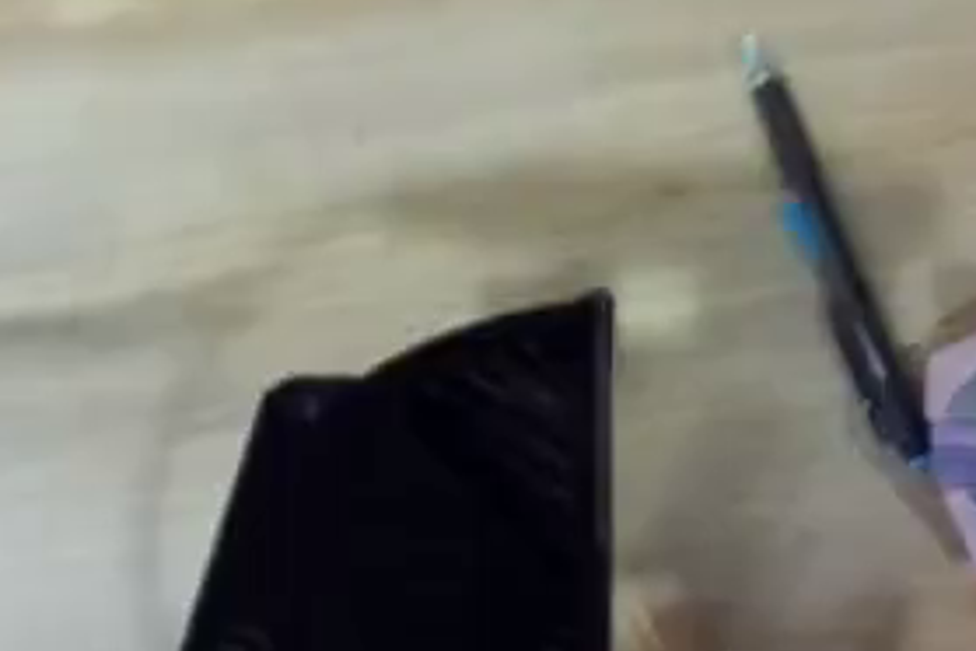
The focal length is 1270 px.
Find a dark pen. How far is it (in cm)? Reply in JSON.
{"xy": [823, 253], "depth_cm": 40.1}
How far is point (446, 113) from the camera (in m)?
0.41
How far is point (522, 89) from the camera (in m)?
0.41
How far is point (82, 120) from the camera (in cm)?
40.9
